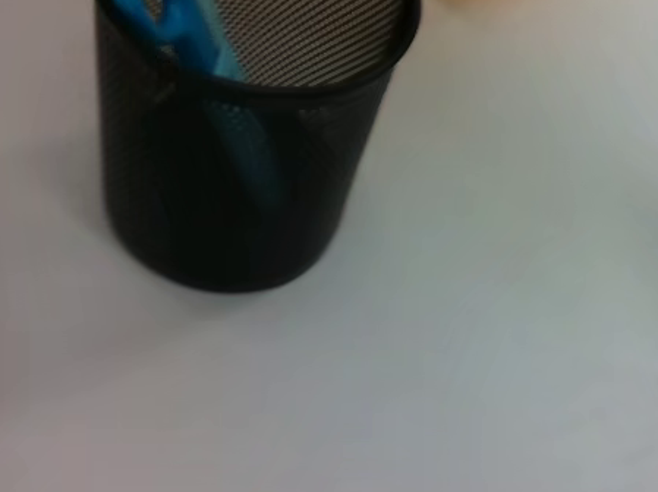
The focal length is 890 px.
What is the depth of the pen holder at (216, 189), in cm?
24.0
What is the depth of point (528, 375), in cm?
30.0
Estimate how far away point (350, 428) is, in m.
0.273
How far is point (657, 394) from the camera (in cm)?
31.0
